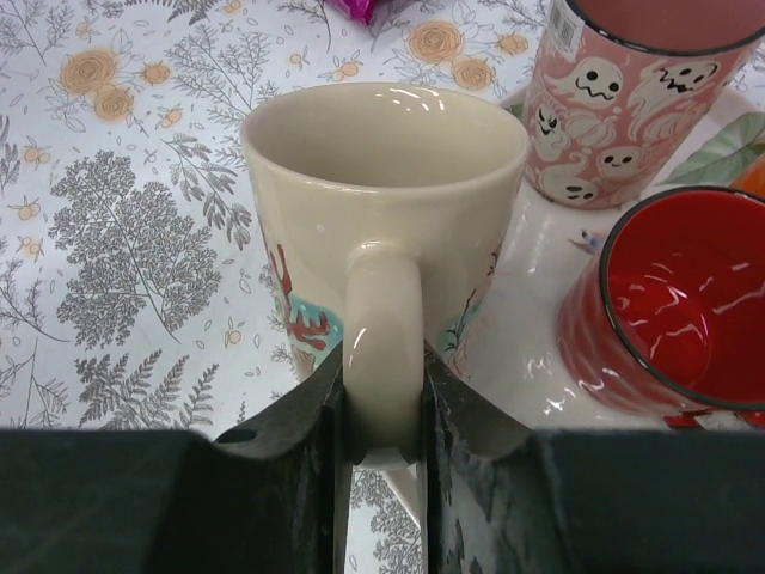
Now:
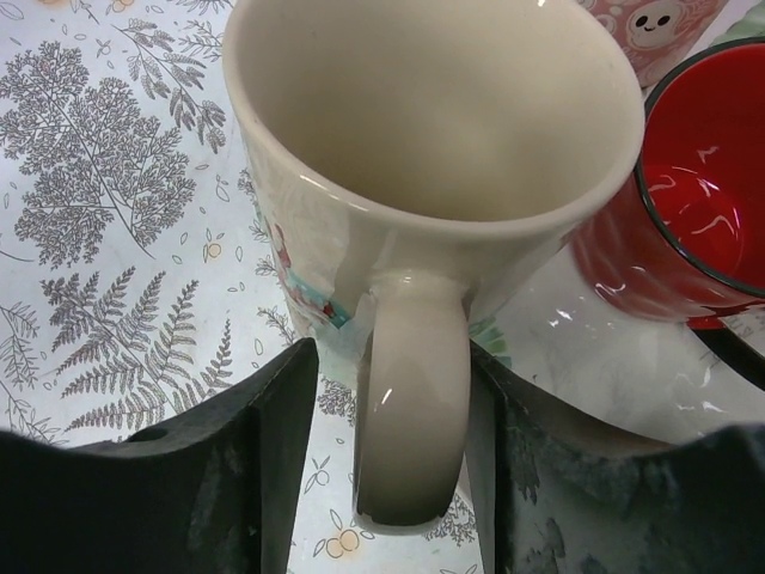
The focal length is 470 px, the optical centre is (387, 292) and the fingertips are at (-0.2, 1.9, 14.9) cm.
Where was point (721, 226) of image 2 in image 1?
[691, 331]
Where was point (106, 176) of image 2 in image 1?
[143, 267]
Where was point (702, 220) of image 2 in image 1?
[674, 324]
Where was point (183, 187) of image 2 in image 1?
[210, 279]
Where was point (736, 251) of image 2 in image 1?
[705, 356]
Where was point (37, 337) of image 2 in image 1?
[66, 413]
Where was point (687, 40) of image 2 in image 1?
[650, 172]
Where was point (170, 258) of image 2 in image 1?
[194, 343]
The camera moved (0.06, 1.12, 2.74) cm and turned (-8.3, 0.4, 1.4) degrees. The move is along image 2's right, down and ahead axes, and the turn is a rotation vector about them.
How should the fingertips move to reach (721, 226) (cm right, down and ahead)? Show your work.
Same point in image 1: (691, 331)
Lens distortion: small
Without the rotation = (691, 331) rotated by (8.3, -0.4, -1.4) degrees = (686, 255)
Parallax in x = 686 - 721 = -35 px
Pixels from centre = 686 - 387 = 299 px
Depth = (focal length * move right - pixels from centre * move ahead) / parallax = (470 * 0.06 - 299 * 2.74) / (-35) = (28.2 - 819.26) / (-35) = -791.06 / (-35) = 22.6 cm
Right of the camera: about 16.3 cm
Down from the camera: about -3.2 cm
Offset = (right, down, depth) - fingertips = (16.3, -3.2, 22.6) - (-0.2, 1.9, 14.9) = (16.5, -5.1, 7.7) cm
Between the fingers? no
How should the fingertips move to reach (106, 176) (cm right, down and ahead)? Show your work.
Same point in image 1: (143, 267)
Lens distortion: small
Without the rotation = (143, 267) rotated by (8.3, -0.4, -1.4) degrees = (133, 204)
Parallax in y = 204 - 176 = 28 px
Pixels from centre = 204 - 292 = -88 px
Depth = (focal length * move down - pixels from centre * move ahead) / parallax = (470 * 1.12 - (-88) * 2.74) / 28 = (526.4 - (-241.12)) / 28 = 767.52 / 28 = 27.4 cm
Right of the camera: about -16.6 cm
Down from the camera: about -6.8 cm
Offset = (right, down, depth) - fingertips = (-16.6, -6.8, 27.4) - (-0.2, 1.9, 14.9) = (-16.4, -8.7, 12.5) cm
Between the fingers? no
